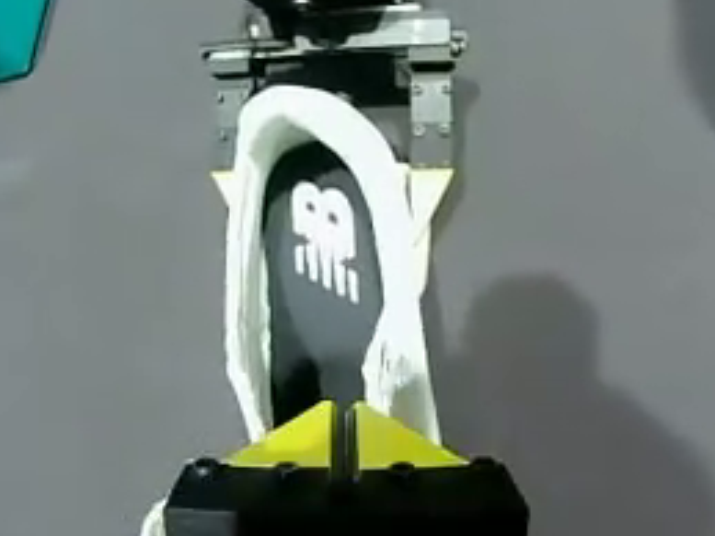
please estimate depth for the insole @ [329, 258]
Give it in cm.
Around 28.4 centimeters
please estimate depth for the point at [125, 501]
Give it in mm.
Around 324 millimeters
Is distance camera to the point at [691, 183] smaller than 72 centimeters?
Yes
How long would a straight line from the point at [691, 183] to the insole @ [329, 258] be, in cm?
Around 21.4 centimeters
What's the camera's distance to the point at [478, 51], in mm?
Around 334 millimeters
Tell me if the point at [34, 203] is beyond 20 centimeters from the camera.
Yes
